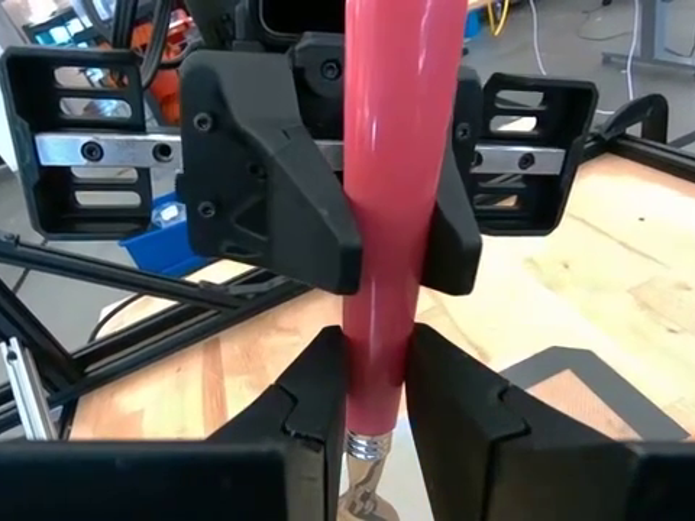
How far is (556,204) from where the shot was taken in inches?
7.04

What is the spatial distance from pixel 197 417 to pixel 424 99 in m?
0.456

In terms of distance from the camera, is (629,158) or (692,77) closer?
(629,158)

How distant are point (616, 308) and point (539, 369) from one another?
91 millimetres

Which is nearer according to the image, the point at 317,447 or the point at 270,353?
the point at 317,447

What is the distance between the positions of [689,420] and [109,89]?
38.4 cm

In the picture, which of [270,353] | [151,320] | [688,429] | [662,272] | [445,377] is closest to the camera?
[445,377]

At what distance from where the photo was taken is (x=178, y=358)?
0.547 meters

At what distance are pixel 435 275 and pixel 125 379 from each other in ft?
1.804

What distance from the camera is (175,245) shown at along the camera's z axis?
6.844 ft

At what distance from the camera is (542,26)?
3924 mm

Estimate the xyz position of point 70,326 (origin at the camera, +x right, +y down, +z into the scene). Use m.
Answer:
(-1.472, 0.349, 2.407)

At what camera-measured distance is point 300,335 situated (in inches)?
20.15

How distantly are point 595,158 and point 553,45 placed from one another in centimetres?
345.4

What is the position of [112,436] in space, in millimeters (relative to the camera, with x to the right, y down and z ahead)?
(-247, 184, 477)

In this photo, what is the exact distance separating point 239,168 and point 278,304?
44.6 centimetres

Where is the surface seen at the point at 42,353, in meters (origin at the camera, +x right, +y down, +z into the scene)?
(-0.343, 0.105, 0.508)

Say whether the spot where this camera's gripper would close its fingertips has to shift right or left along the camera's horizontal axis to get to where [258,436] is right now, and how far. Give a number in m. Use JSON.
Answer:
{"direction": "left", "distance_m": 0.017}

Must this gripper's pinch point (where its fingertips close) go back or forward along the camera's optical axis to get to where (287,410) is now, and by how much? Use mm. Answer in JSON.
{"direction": "back", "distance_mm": 44}

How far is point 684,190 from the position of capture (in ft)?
1.651

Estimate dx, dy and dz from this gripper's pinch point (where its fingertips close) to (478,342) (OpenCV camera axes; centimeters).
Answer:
(11.1, 5.4, 31.7)

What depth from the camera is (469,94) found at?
0.139m

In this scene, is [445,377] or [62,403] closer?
[445,377]

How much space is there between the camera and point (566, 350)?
0.391 metres

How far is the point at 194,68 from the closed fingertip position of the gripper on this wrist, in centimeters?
8.3

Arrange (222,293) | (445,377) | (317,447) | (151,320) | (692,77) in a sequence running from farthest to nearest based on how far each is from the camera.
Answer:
(692,77)
(151,320)
(222,293)
(445,377)
(317,447)

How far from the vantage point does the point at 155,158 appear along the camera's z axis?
5.59 inches
